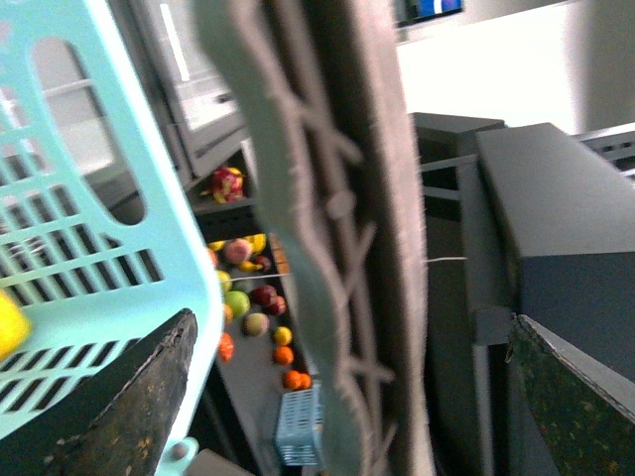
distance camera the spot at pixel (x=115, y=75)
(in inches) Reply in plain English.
The spot at pixel (x=115, y=75) is at a depth of 8.3 in.

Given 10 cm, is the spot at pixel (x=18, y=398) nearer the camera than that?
No.

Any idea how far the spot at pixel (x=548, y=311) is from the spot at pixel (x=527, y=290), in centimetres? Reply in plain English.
A straight line from the spot at pixel (x=548, y=311) to the spot at pixel (x=527, y=290) would be 2.1 cm long.

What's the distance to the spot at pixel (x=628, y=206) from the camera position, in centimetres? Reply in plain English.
Looking through the camera, the spot at pixel (x=628, y=206) is about 28.4 cm away.

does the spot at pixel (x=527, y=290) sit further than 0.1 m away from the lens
Yes.

